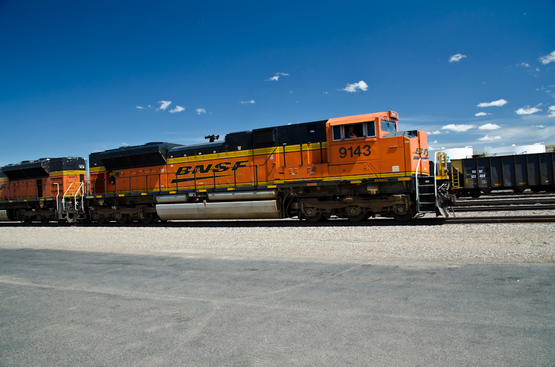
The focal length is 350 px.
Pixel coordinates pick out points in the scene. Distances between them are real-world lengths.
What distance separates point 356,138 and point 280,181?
125 inches

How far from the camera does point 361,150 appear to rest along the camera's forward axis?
456 inches

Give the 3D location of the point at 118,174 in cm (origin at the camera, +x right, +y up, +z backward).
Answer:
(-755, 42, -1669)

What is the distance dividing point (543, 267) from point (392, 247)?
107 inches

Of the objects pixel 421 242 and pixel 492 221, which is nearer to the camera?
pixel 421 242

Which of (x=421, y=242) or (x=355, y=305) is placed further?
(x=421, y=242)

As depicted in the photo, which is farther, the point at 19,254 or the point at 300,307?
the point at 19,254

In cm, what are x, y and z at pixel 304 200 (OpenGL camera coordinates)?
(97, -62, -1276)

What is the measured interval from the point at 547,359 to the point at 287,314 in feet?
7.64

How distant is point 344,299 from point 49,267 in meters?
5.98

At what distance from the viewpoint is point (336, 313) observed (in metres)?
3.91

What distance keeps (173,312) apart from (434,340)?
9.28ft

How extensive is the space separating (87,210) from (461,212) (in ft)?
57.0

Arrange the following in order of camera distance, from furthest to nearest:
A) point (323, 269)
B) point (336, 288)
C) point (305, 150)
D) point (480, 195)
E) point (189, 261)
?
point (480, 195) → point (305, 150) → point (189, 261) → point (323, 269) → point (336, 288)

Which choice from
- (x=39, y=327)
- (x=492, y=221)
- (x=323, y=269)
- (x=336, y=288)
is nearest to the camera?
(x=39, y=327)

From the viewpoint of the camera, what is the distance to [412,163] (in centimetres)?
1109

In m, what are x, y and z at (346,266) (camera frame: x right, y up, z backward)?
(1.22, -1.45, -6.19)

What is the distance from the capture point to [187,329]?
362cm

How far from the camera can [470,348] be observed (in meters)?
2.97

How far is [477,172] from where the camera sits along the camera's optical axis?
77.4 feet

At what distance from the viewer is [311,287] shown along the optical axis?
493cm

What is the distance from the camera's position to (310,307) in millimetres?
4141

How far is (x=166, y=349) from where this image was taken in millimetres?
3205
